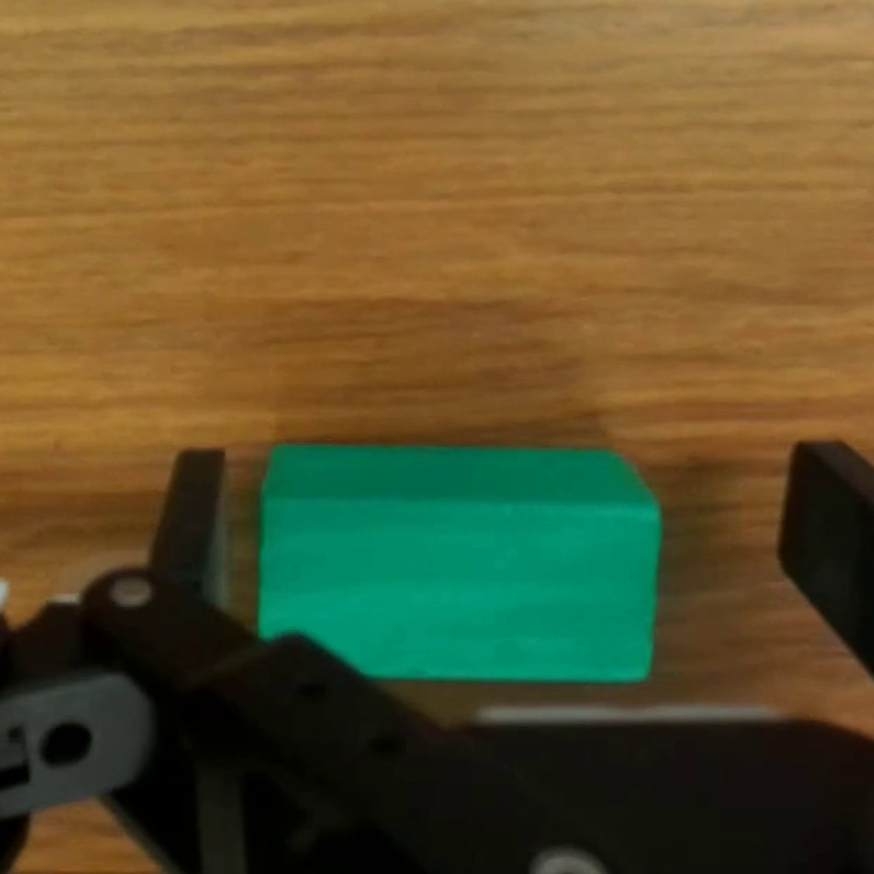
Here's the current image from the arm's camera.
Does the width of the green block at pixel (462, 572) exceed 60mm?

no

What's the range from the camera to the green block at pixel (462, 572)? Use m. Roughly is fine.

I'd estimate 0.16m.

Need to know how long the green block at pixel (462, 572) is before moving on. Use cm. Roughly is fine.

Probably 6cm.

